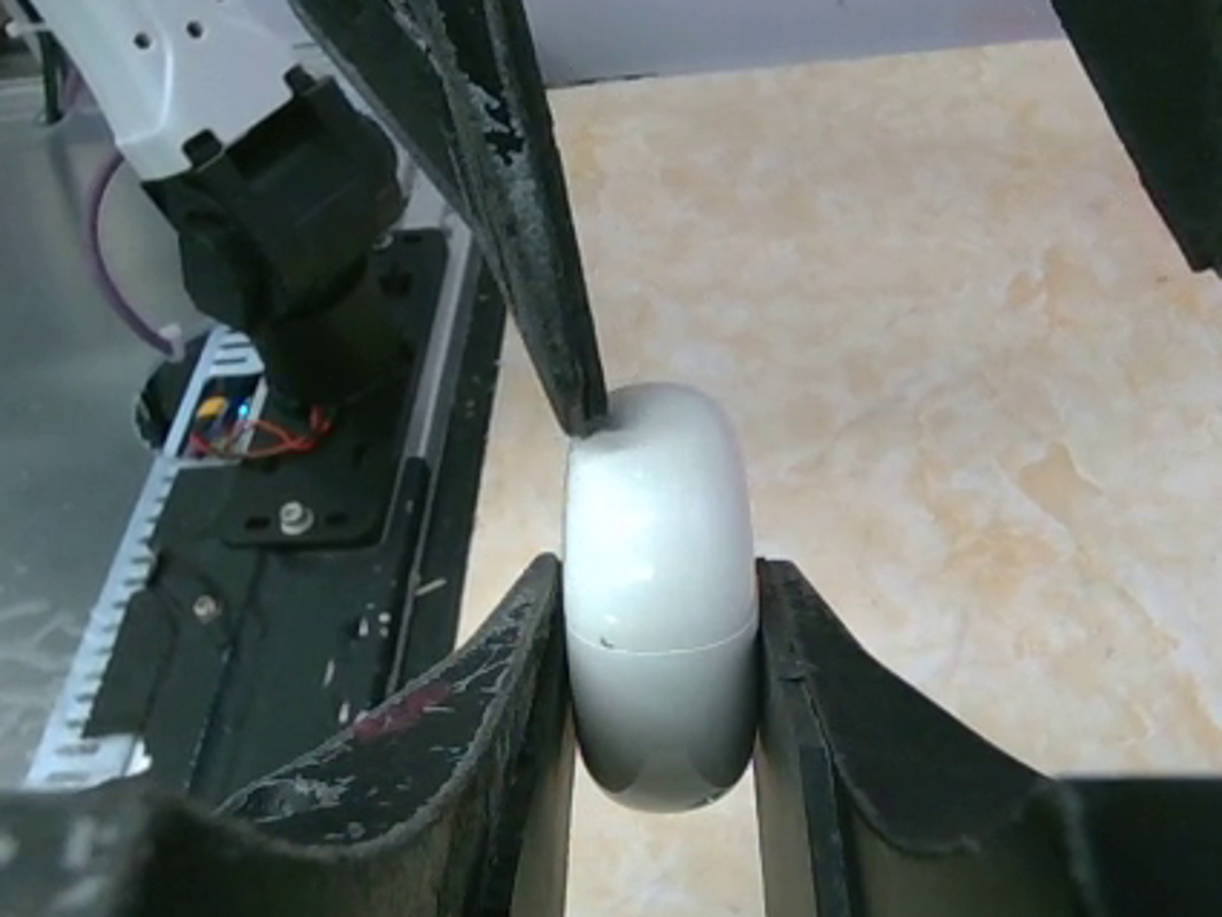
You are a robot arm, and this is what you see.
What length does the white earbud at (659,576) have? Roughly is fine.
0.05 metres.

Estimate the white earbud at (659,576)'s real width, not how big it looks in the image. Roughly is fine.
0.02 metres.

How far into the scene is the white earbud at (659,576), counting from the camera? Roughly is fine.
0.11 metres.

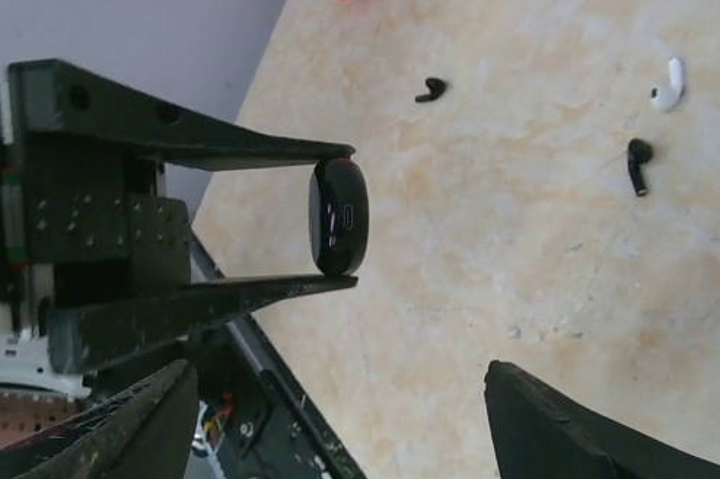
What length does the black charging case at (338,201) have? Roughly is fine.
0.05 metres.

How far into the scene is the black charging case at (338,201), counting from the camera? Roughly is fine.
0.22 metres.

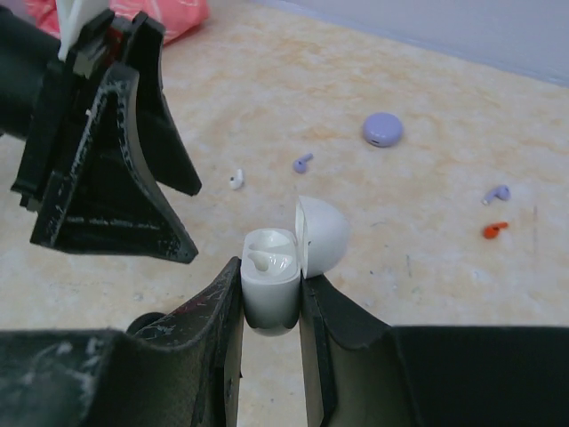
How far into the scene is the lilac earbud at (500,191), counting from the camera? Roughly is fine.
0.39 metres.

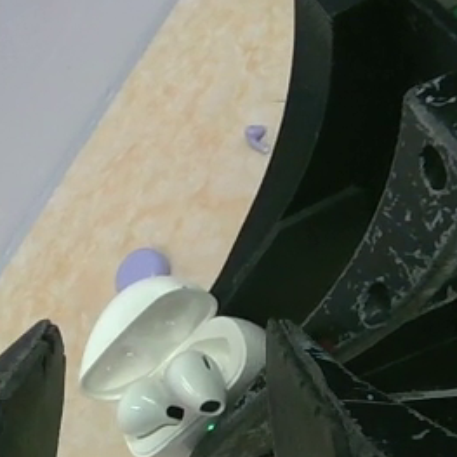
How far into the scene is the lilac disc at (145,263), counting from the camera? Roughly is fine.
0.57 metres.

